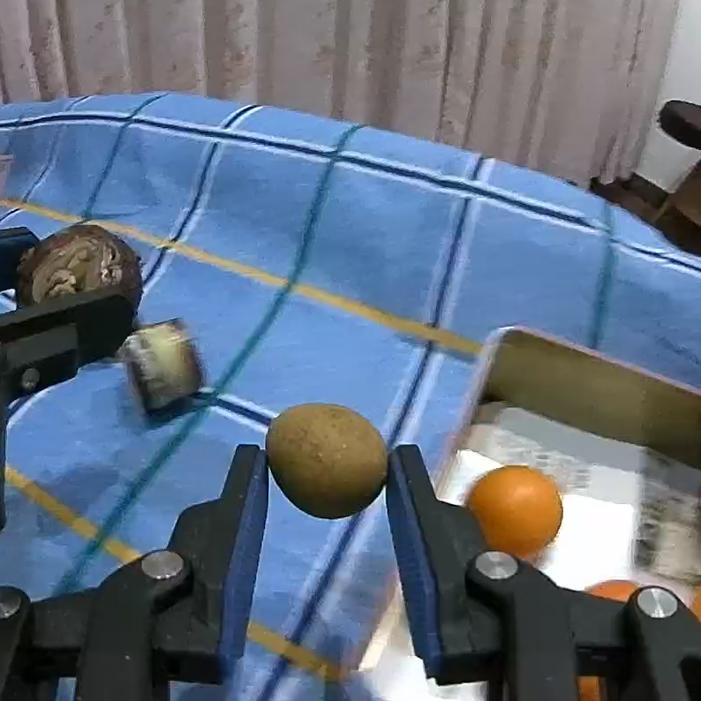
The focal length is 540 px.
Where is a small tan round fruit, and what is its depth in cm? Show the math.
Pixel: (323, 452)
Edges: (268, 461), (386, 461)
Size in the image = 386 − 268 = 118 px
True size ≈ 2.5 cm
Depth = focal length × true size / size in the image = 540 × 2.5 / 118 = 11.4 cm
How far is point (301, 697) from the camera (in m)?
0.134
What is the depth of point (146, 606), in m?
0.067
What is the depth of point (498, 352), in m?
0.205
